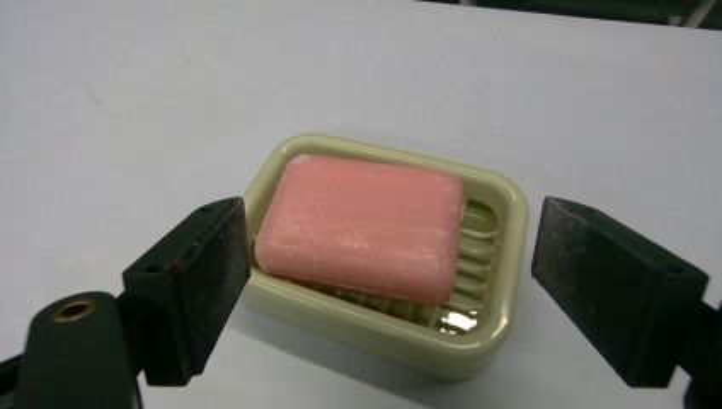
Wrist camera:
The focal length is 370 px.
From the soap dish near (x=489, y=328) to the point at (x=290, y=23) it is 28.5cm.
Between the soap dish near (x=489, y=328) and the point at (x=699, y=140), the one that comes first in depth is the soap dish near (x=489, y=328).
In camera coordinates, the point at (x=498, y=334) has a depth of 12.6cm.
The estimated depth of the point at (x=234, y=135) from the camera is 23.9cm.
Given the point at (x=297, y=339) and the point at (x=290, y=23), the farther one from the lens is the point at (x=290, y=23).
